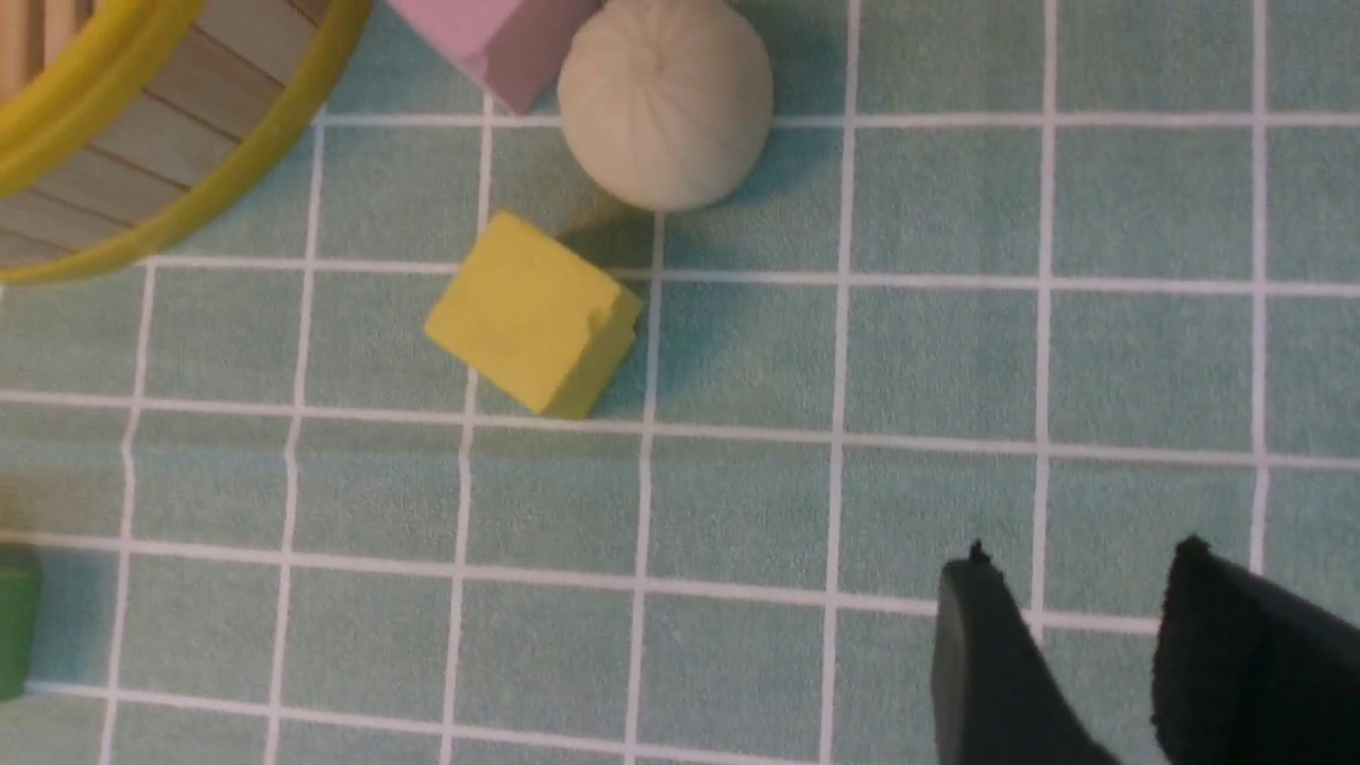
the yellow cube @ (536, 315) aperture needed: 5 cm.
